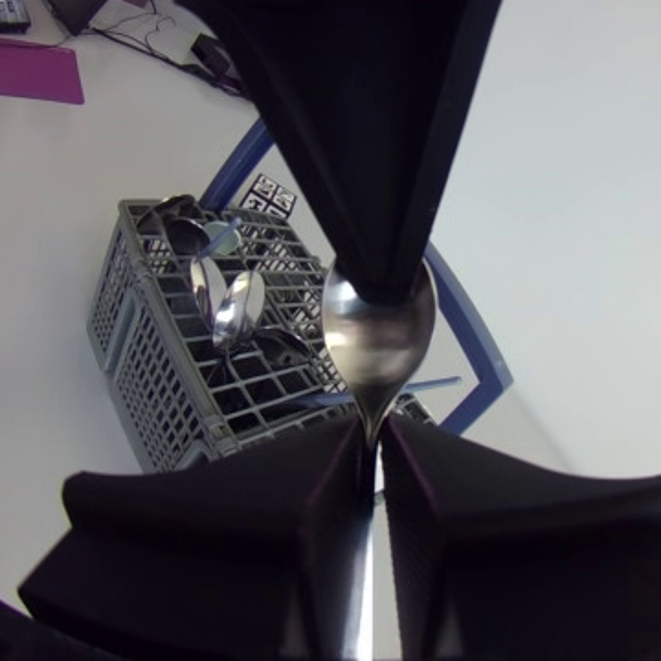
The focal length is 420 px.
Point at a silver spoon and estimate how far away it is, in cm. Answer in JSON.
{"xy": [379, 340], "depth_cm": 9.6}
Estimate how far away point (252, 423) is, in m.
0.184
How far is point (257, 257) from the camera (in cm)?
27.2
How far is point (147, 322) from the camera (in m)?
0.206
